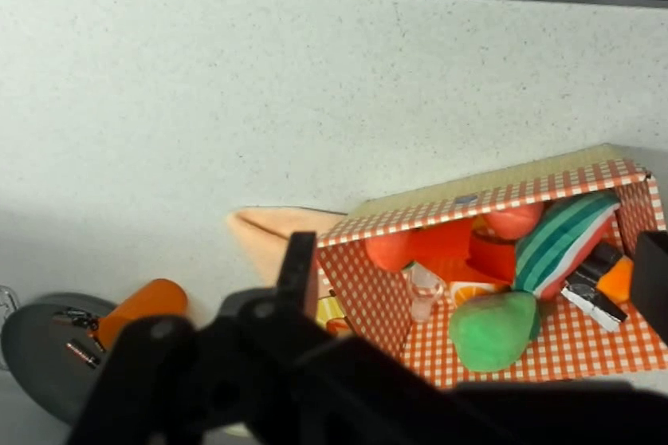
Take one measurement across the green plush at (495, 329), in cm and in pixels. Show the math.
Actual size ≈ 6.3 cm
Opposite edges: (488, 294), (503, 369)
Size in the image = √((503 - 488)² + (369 - 294)²) = 76 px
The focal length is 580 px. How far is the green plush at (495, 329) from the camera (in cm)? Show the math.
Depth = focal length · actual size / size in the image = 580 · 6.3 / 76 = 48.1 cm
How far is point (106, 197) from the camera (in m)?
0.655
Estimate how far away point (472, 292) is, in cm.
53.8
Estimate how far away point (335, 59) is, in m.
0.507
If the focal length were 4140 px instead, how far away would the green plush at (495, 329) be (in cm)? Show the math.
Depth = focal length · actual size / size in the image = 4140 · 6.3 / 76 = 343.2 cm
